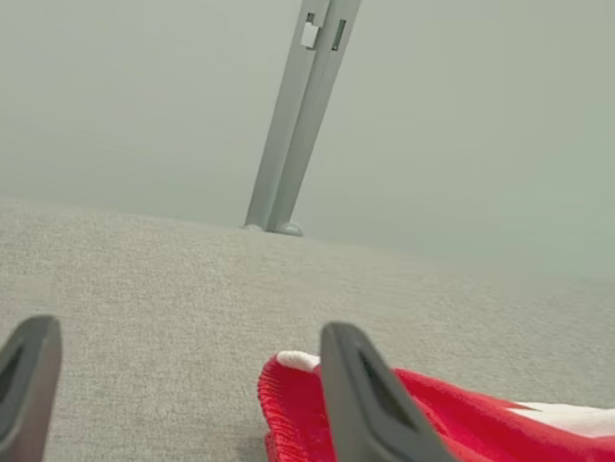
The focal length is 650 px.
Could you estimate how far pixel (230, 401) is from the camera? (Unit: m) 0.294 m
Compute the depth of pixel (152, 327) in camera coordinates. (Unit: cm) 32.8 cm
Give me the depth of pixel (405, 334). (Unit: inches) 16.0 in
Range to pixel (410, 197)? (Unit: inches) 35.3 in
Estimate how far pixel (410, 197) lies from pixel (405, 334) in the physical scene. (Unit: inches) 20.0 in
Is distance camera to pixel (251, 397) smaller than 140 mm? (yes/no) no
